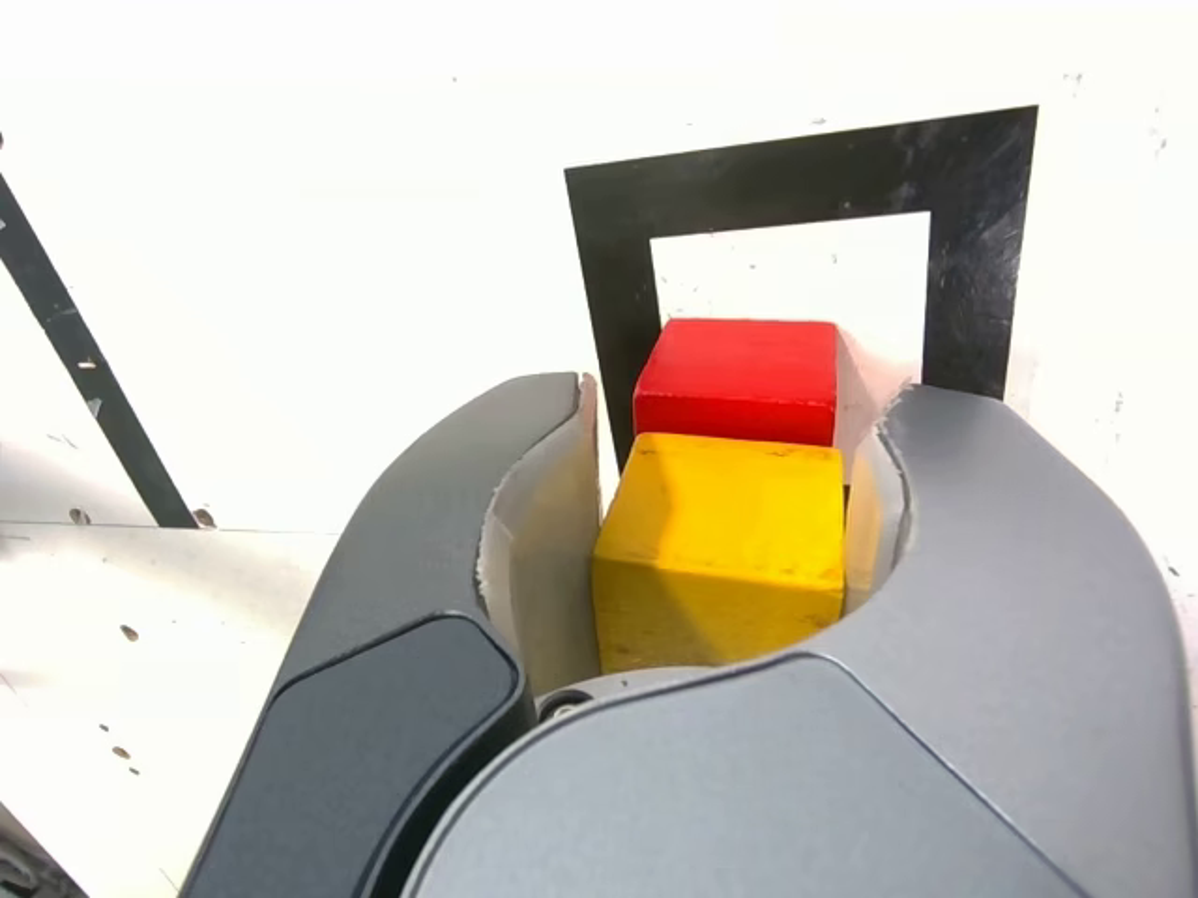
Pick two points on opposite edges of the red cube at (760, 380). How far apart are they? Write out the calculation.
Physical size: about 3.9 cm
Opposite edges: (640, 376), (836, 384)
Apparent size = sqrt((836 - 640)^2 + (384 - 376)^2) = 196 px
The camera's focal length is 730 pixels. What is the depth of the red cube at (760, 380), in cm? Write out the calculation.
Distance = focal length * physical size / apparent size = 730 * 3.9 / 196 = 14.5 cm
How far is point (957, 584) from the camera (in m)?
0.07
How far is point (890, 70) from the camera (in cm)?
14.3
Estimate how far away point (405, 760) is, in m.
0.06
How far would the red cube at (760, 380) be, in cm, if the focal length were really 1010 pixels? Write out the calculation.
Distance = focal length * physical size / apparent size = 1010 * 3.9 / 196 = 20.1 cm
